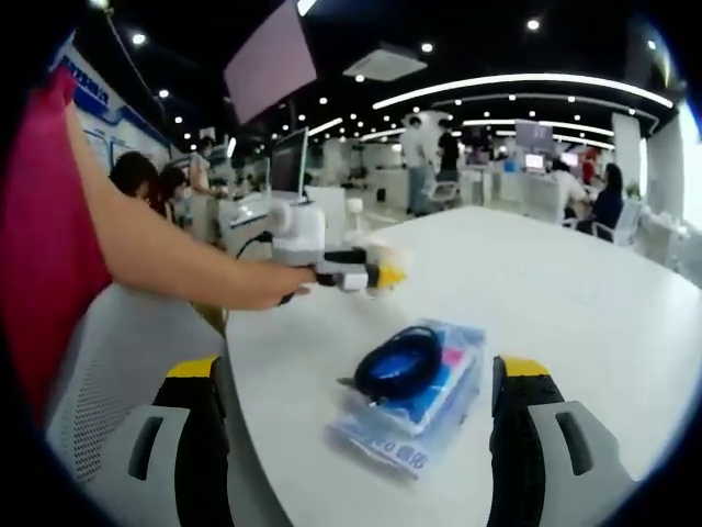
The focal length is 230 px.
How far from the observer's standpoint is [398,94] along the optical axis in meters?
4.107

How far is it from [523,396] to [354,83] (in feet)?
16.550

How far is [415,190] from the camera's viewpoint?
349.1cm

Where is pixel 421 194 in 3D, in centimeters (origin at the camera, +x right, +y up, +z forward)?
(101.1, 98.8, 337.5)

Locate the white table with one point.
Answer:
[570,318]

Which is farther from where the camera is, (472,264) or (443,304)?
(472,264)

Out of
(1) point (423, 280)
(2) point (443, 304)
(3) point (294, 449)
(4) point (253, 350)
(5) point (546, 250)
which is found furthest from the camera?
(5) point (546, 250)

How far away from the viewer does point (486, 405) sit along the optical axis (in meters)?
0.192

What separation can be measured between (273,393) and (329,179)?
521.7 centimetres

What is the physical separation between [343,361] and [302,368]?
0.057m

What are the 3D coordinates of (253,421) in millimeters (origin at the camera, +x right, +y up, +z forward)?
(-117, -186, 202)

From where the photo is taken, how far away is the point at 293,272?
0.918 feet

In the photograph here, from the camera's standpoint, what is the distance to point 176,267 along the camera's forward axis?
0.200 metres

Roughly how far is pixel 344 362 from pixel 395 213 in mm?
4110

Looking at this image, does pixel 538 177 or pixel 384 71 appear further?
pixel 384 71

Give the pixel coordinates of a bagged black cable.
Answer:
(415, 387)

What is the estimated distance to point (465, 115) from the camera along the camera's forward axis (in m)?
4.312

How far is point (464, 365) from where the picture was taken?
23.0 centimetres

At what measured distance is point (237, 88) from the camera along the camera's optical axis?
0.716 meters
